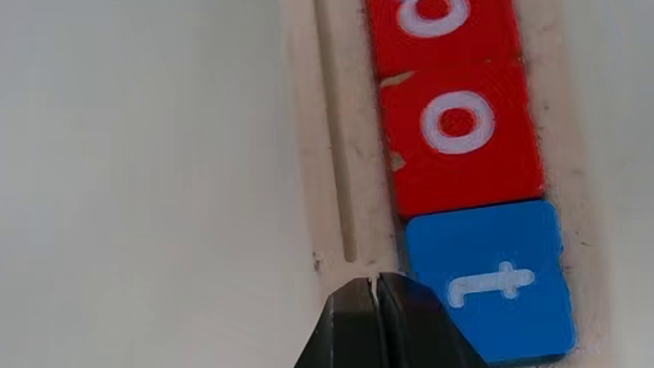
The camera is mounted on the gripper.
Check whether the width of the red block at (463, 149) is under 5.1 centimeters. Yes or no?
yes
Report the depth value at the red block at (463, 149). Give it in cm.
10.6
